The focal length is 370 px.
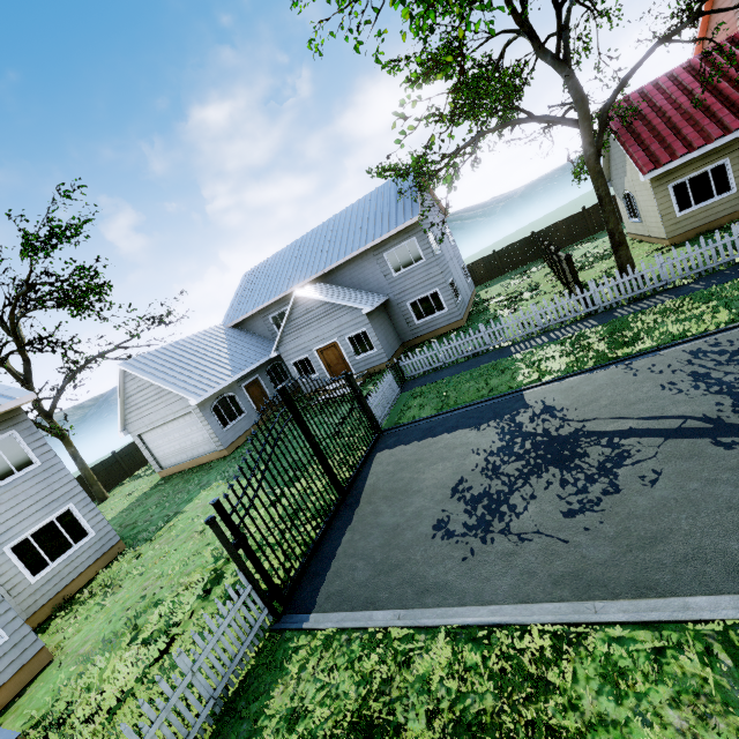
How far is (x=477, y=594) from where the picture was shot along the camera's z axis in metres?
5.55

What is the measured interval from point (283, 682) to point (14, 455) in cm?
1203

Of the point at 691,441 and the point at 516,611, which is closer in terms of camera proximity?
the point at 516,611

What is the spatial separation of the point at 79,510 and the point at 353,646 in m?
12.2

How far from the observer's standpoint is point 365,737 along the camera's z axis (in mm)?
4422

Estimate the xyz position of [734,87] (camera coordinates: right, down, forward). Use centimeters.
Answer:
(1431, -1106, 1447)

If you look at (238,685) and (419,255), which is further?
(419,255)

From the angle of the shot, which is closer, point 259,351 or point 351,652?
point 351,652

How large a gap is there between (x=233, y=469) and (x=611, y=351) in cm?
1501

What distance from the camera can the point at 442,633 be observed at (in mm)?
5195

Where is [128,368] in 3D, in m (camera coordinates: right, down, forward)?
(-12.17, -0.03, 18.67)

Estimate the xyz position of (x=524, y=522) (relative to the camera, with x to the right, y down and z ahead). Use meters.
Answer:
(2.66, 2.63, 6.34)

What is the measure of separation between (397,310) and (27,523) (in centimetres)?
1797

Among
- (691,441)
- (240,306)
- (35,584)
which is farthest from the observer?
(240,306)

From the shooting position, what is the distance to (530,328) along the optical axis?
1495 centimetres

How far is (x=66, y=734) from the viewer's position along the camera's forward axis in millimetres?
6523

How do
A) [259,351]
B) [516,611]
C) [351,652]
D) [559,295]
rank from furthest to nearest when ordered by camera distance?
1. [259,351]
2. [559,295]
3. [351,652]
4. [516,611]

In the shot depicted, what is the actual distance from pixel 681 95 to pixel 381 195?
47.1 feet

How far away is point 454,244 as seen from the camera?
2761 centimetres

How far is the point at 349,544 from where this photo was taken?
807 centimetres

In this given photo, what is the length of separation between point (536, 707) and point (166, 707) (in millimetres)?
4829

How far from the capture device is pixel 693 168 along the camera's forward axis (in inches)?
588

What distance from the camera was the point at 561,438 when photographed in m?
7.95
